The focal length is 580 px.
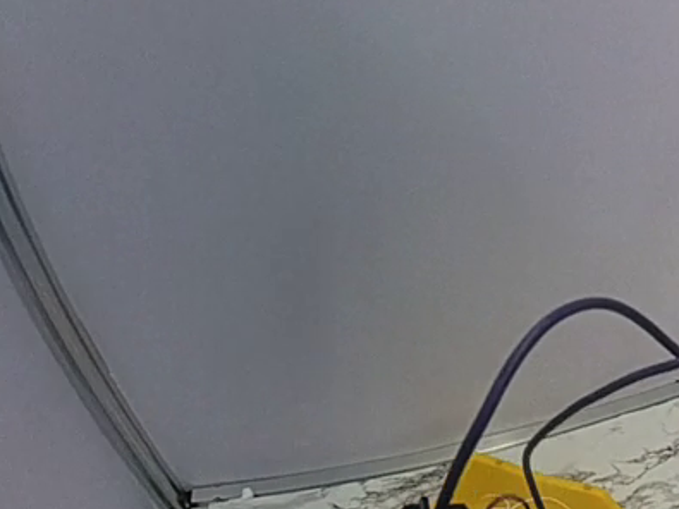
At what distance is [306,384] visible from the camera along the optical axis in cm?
58.4

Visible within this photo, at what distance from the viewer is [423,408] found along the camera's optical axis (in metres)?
0.61

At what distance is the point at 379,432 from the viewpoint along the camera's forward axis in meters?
0.63

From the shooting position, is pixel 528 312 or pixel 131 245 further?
pixel 528 312

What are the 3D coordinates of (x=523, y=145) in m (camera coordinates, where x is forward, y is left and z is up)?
(0.454, -0.150, 0.090)

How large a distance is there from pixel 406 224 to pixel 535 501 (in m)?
0.29

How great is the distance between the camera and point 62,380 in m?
0.53

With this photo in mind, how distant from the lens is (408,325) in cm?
54.9

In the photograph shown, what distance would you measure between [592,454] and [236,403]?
390 millimetres

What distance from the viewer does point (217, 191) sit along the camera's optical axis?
0.47 m

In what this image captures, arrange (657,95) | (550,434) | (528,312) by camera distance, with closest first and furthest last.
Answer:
(657,95)
(528,312)
(550,434)

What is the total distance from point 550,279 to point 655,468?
24.9 cm

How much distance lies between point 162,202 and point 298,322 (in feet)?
0.55

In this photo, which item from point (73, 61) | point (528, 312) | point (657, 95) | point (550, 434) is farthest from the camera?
point (550, 434)

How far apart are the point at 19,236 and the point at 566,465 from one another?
1.944 ft

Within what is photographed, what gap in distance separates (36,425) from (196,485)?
0.860ft

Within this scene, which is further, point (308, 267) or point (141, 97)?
point (308, 267)

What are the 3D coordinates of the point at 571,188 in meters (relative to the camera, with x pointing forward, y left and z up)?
(0.478, -0.203, 0.058)

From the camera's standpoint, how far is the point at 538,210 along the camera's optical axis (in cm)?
48.8

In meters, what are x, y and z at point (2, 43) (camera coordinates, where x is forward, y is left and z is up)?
(0.389, 0.272, 0.159)

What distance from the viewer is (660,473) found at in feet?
1.72

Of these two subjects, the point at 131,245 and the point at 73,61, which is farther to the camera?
the point at 131,245

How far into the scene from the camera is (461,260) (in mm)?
511
